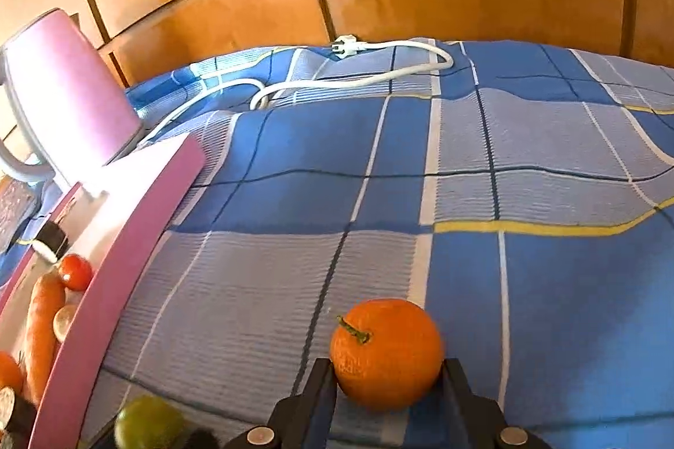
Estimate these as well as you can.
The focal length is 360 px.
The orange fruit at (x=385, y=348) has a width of 4 centimeters.
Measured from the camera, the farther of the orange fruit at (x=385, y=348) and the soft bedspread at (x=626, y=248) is the soft bedspread.
